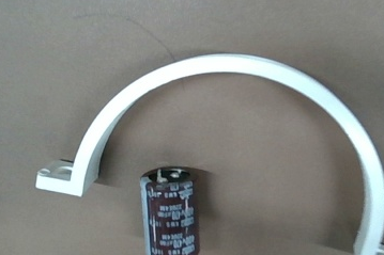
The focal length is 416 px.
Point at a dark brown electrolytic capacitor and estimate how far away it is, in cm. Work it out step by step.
Pixel: (171, 218)
Opposite edges: (143, 218), (196, 214)
Apparent size = √((196 - 143)² + (218 - 214)²) = 53 px
True size ≈ 2.7 cm
Depth = focal length × true size / apparent size = 416 × 2.7 / 53 = 21.2 cm
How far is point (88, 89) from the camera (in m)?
0.221
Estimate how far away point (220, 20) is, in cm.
20.5
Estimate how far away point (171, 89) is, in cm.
21.8
